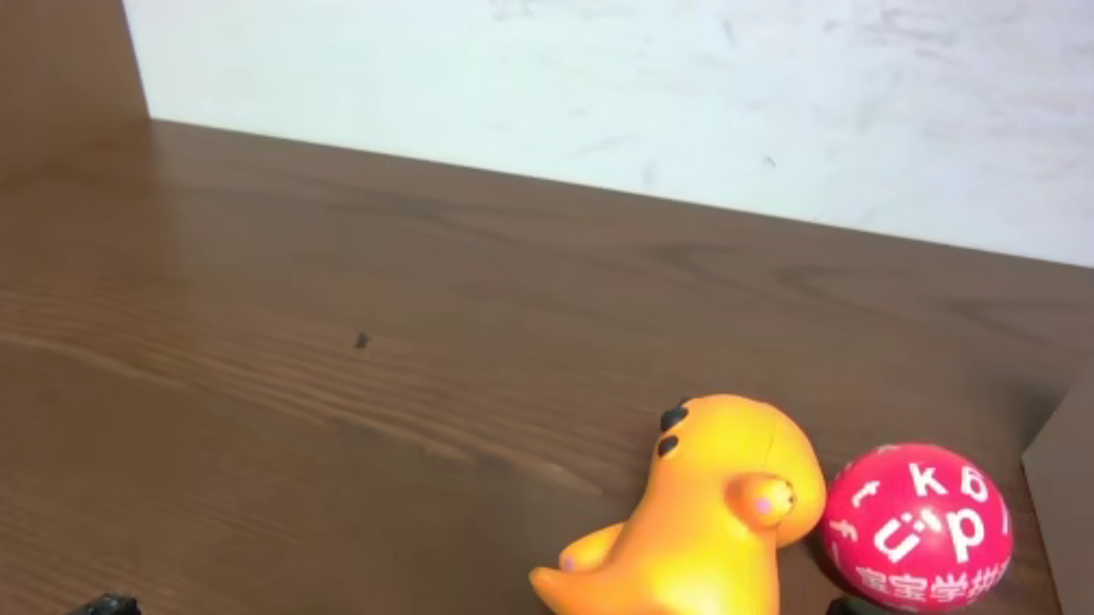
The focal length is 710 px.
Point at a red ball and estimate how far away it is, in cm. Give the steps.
Location: (917, 527)
Opposite edges: (917, 445), (917, 611)
Apparent size = 611 - 445 = 166 px
True size ~ 6.1 cm
Distance = focal length * true size / apparent size = 710 * 6.1 / 166 = 26.1 cm
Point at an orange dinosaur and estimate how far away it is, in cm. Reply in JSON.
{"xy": [692, 564], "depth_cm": 21.5}
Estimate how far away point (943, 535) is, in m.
0.243
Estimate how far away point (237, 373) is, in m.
0.383
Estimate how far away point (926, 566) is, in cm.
24.6
